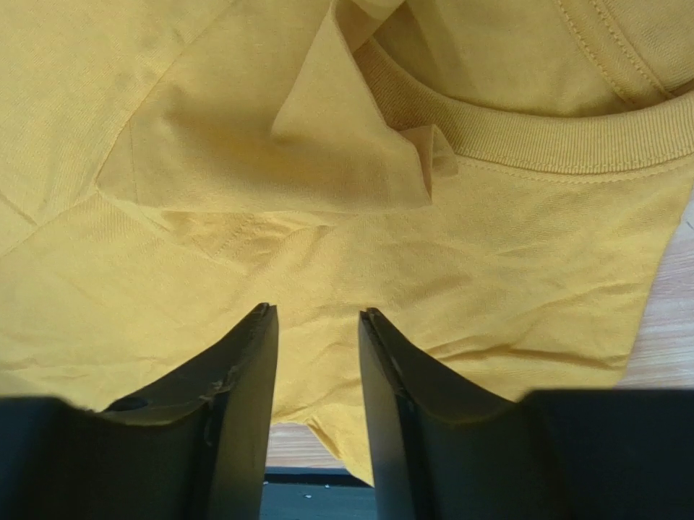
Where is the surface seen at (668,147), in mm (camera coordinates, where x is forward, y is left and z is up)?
(159, -105, 37)

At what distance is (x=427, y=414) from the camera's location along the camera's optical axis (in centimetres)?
6.4

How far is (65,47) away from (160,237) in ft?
0.34

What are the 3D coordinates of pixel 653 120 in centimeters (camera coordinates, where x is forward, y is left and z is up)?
(15.5, -9.8, 4.5)

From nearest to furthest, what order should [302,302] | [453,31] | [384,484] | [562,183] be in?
1. [384,484]
2. [453,31]
3. [562,183]
4. [302,302]

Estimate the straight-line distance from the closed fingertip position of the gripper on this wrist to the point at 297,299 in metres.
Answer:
0.11

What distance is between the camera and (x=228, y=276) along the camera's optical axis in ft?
0.85

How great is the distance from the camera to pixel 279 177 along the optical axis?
181 mm

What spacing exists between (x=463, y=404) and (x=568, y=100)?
0.13m

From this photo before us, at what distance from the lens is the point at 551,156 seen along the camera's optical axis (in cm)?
17.0

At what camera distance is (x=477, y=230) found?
20.1 centimetres

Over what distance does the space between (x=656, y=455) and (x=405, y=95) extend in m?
0.15

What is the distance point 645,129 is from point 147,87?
18.8 cm

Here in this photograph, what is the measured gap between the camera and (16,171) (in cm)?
24.7

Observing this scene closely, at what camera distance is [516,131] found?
167 millimetres

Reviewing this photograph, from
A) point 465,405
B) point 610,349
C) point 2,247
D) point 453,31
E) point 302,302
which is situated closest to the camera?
point 465,405

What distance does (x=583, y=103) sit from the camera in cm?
15.9

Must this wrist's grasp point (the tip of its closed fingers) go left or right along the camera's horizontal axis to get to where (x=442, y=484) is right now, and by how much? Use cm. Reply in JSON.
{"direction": "right", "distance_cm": 2.2}

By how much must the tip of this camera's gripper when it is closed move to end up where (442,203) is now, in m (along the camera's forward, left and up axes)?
(0.047, -0.050, 0.040)

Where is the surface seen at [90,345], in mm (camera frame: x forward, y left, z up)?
(356, 204, -68)

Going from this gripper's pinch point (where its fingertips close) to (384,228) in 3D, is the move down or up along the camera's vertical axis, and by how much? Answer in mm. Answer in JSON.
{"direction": "up", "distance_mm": 31}

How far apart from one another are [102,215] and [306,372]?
157mm

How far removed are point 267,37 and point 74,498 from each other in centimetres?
16.5

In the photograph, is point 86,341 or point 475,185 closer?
point 475,185

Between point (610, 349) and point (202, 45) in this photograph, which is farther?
point (610, 349)

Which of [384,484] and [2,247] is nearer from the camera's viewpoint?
[384,484]

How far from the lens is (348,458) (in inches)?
14.42
